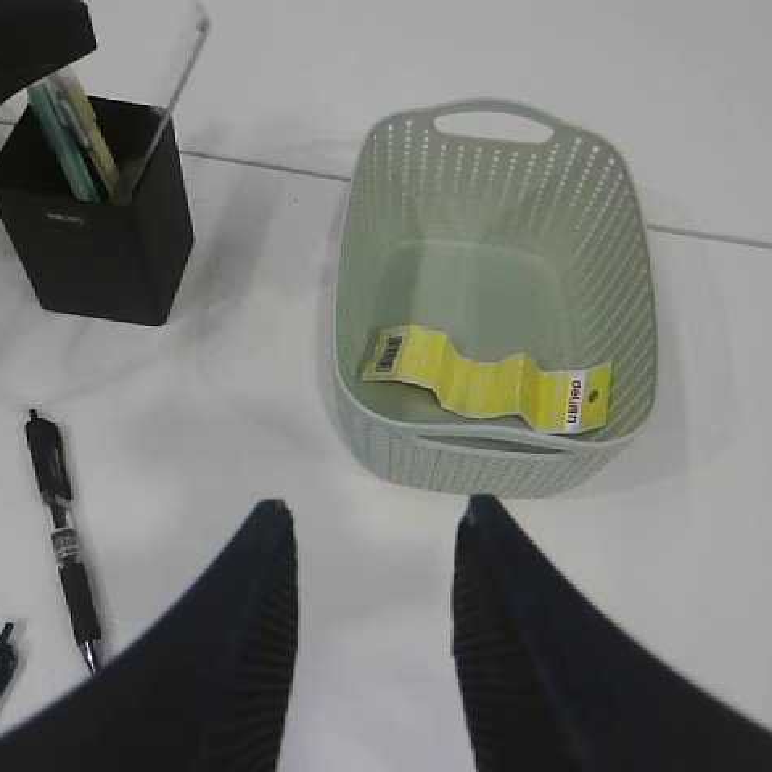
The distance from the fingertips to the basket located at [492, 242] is 41.0cm.
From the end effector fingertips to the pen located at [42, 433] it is 34.2cm.
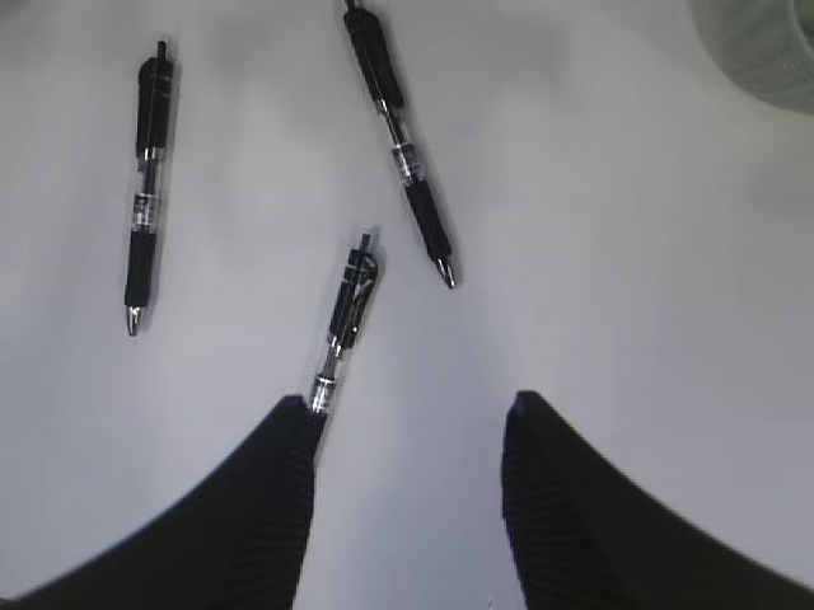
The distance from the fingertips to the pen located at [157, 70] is 25.6cm.
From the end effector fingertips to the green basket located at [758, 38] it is 20.3cm.
